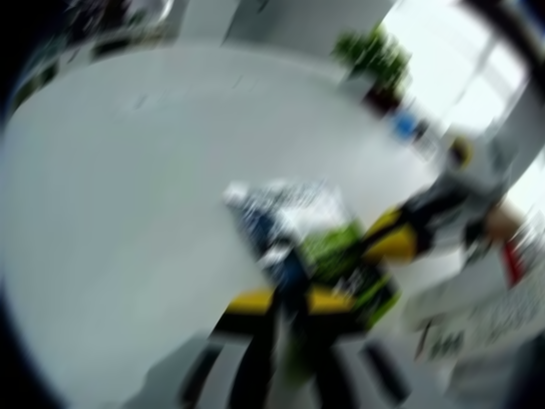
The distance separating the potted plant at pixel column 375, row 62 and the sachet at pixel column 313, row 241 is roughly 79 cm.
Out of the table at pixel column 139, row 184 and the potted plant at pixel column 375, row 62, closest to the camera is the table.
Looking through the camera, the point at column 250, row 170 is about 19 cm away.
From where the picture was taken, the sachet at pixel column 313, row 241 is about 16 cm away.
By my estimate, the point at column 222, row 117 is 23 cm from the camera.
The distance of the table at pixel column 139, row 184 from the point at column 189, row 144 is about 7 cm.
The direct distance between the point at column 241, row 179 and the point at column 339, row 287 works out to 13 cm.
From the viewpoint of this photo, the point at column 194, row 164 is 17 cm away.
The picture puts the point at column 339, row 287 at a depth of 14 cm.
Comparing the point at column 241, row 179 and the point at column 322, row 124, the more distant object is the point at column 322, row 124.
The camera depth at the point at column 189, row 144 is 18 cm.
